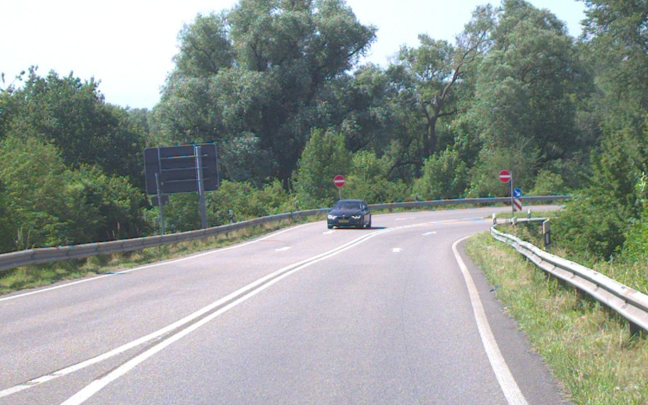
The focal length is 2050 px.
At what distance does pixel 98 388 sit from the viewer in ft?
58.2

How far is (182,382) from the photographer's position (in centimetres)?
1820

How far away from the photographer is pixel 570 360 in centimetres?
1955

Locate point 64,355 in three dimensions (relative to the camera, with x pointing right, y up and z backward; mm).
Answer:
(-2740, -1600, -21639)

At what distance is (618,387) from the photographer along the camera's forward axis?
53.2 feet

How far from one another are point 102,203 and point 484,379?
5255 centimetres

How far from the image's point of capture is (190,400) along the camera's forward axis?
16524 mm

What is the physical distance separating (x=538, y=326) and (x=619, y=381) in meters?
8.70

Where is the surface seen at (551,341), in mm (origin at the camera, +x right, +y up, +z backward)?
(2487, -1515, -22344)

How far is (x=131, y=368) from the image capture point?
19815 mm

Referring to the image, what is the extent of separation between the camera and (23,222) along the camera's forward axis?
5818 cm

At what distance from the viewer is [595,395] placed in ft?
50.0

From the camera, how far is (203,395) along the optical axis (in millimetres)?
17012

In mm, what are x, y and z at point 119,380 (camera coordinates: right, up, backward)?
(-1825, -1584, -18324)
